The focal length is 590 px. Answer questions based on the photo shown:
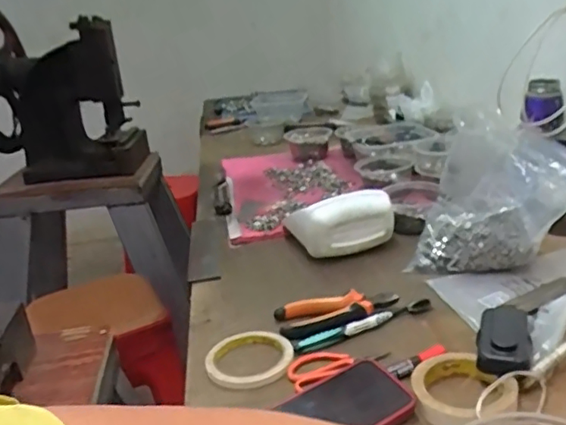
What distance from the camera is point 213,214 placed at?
111.3 centimetres

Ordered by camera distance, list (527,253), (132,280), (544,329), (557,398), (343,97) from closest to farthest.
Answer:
(557,398)
(544,329)
(527,253)
(132,280)
(343,97)

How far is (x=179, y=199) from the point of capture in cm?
210.9

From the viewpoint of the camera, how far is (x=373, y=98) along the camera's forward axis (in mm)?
1586

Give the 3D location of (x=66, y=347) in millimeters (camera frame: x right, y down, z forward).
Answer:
(-290, 180, 801)

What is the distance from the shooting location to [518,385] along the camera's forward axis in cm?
55.6

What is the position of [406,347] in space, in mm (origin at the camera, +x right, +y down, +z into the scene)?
(139, 152, 655)

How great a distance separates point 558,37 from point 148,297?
38.25 inches

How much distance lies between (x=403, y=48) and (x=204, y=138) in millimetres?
617

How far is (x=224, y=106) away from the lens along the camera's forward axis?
194.6cm

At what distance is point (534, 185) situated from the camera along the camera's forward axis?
0.763 m

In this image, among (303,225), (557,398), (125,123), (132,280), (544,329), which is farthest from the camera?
(125,123)

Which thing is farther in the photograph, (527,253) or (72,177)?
(72,177)

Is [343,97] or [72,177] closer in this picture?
[72,177]

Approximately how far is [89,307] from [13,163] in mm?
574

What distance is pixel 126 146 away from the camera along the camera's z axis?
5.143ft

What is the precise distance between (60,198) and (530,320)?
1199 millimetres

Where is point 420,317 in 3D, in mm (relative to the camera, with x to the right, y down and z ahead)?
(167, 128, 707)

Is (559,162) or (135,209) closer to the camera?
(559,162)

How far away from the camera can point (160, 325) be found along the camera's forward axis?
127.7 centimetres

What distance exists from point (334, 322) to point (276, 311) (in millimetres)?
83

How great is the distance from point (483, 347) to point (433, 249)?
0.808 ft

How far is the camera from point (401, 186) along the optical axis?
101.5 cm
